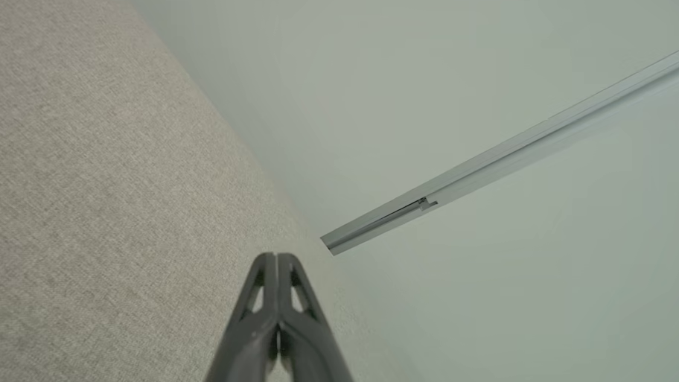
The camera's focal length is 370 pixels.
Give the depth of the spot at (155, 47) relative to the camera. 36 centimetres
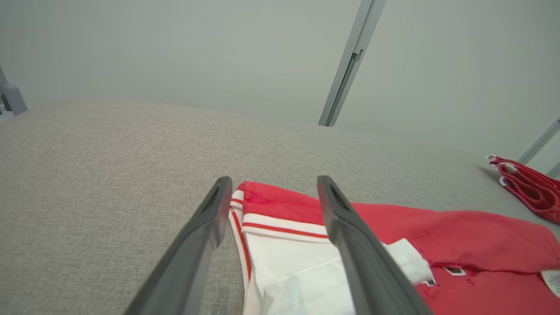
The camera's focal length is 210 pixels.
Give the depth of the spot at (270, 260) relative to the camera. 17 centimetres
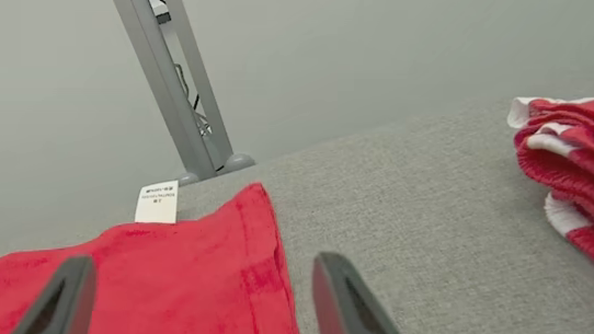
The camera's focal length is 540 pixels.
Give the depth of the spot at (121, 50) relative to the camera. 62 centimetres
